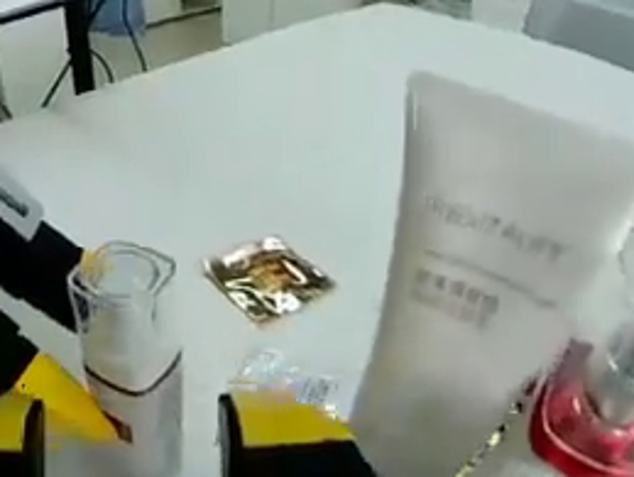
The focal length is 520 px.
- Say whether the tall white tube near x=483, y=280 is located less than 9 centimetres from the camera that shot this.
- No.
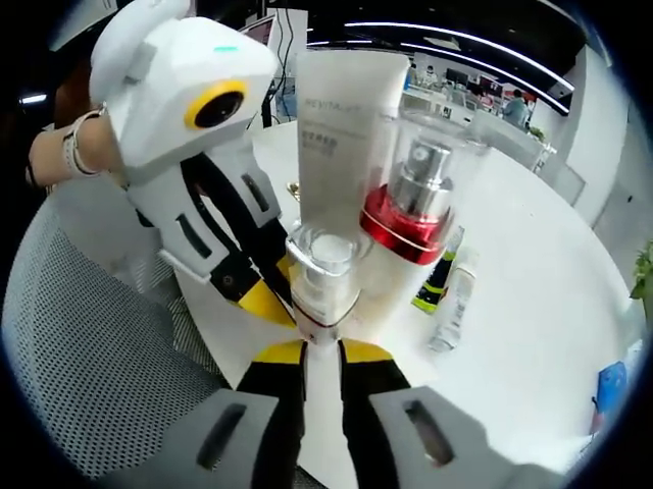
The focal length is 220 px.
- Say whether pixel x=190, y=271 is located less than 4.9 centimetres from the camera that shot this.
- No.
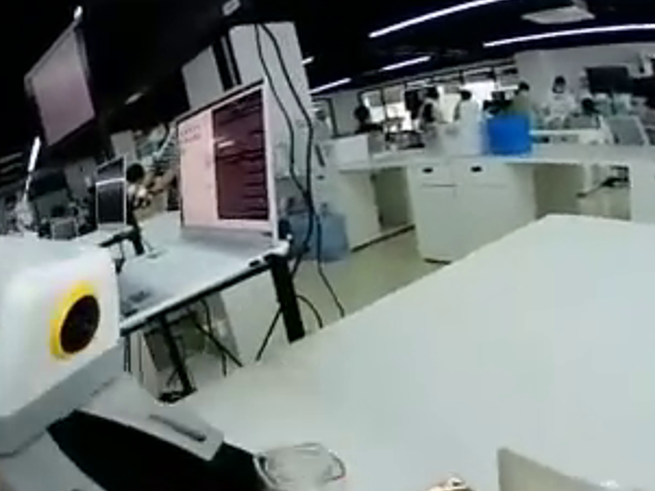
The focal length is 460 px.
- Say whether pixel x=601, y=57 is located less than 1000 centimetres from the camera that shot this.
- Yes.
